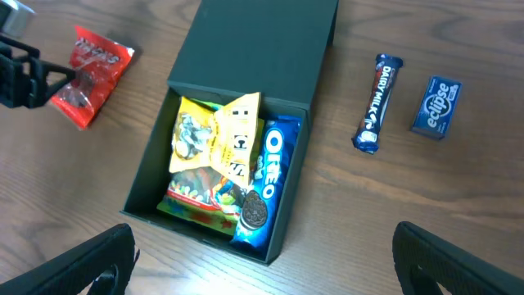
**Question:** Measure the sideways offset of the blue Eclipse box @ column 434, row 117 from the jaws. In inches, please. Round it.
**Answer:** right by 9 inches

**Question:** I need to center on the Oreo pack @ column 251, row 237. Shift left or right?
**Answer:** left

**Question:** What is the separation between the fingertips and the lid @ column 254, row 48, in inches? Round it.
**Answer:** approx. 12 inches

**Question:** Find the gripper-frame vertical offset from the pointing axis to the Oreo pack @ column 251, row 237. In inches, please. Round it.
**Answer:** down by 6 inches

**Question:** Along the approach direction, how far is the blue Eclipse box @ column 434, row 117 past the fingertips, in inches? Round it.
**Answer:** approx. 10 inches

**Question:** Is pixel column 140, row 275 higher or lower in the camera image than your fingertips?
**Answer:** lower

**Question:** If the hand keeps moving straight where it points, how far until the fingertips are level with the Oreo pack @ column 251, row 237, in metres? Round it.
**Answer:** approx. 0.17 metres

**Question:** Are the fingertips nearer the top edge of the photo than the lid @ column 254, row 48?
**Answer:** no

